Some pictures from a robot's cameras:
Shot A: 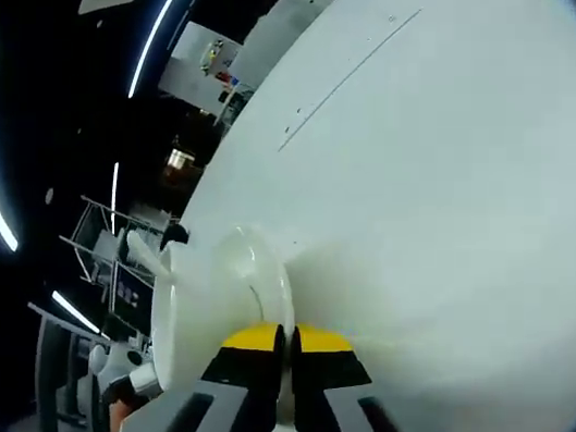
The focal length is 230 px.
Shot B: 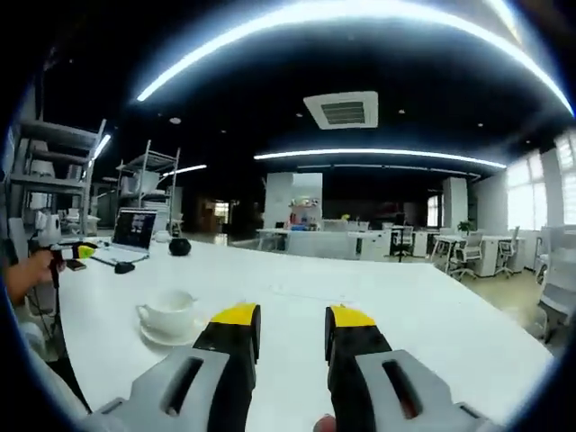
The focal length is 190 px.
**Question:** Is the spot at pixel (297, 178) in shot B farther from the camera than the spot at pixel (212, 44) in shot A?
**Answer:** Yes.

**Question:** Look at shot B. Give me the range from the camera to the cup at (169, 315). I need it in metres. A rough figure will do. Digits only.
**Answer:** 0.23

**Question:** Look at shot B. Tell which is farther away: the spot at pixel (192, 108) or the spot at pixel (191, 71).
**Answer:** spot at pixel (192, 108)

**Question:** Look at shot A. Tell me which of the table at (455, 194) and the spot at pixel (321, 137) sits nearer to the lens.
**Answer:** table at (455, 194)

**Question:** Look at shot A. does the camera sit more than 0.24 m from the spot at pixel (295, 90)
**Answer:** Yes.

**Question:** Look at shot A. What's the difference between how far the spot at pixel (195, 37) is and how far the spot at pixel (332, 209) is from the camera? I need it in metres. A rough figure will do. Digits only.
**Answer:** 2.49

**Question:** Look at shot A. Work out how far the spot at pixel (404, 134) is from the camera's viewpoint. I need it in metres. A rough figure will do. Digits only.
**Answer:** 0.15

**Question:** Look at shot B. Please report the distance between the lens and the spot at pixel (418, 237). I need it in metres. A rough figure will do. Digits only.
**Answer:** 4.41

